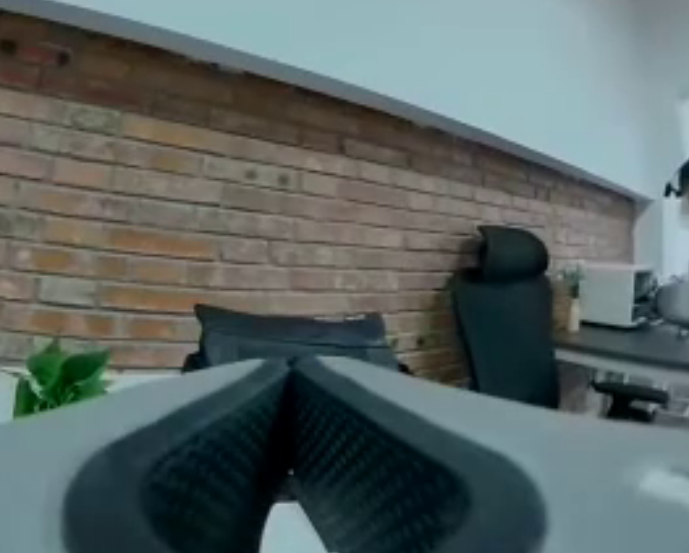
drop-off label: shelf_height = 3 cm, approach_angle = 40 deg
Q1. The spot at pixel x=648, y=51 — depth? Answer in a sentence.
A1. It's about 219.1 centimeters away.

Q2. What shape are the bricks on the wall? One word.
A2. Rectangular

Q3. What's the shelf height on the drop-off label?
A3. 3 cm

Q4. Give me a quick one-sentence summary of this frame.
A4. A gripper's dark textured fingers are in the foreground, with black office chairs, a green plant and a desk in front of a brick wall.

Q5. From the camera's point of view, is the spot seen at x=239, y=334 more than 80 centimeters away? Reply YES or NO.
A5. NO

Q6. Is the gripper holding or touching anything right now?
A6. No object is visible between the gripper fingers.

